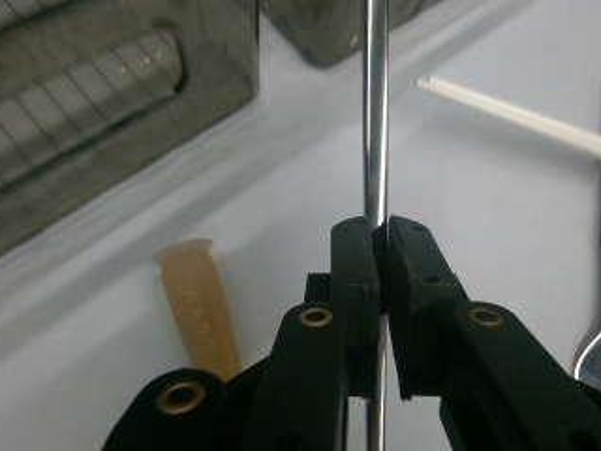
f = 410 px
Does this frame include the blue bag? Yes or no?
no
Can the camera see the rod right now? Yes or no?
yes
